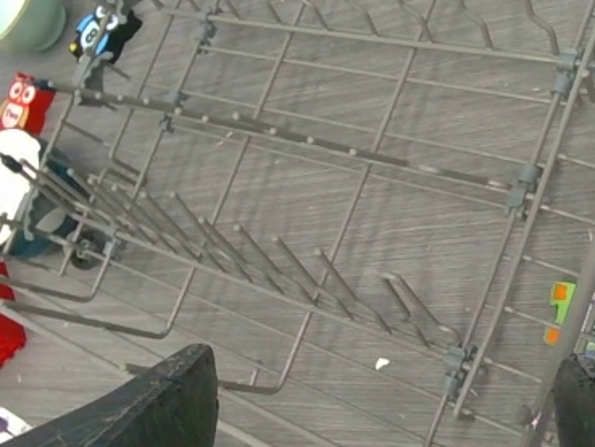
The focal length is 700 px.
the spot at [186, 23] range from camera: 25.9 inches.
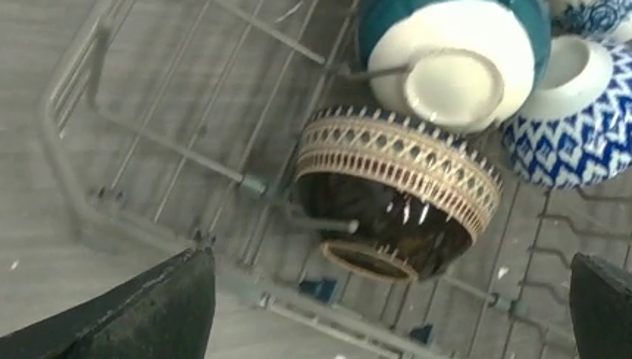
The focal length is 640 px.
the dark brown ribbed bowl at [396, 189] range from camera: 11.4 inches.
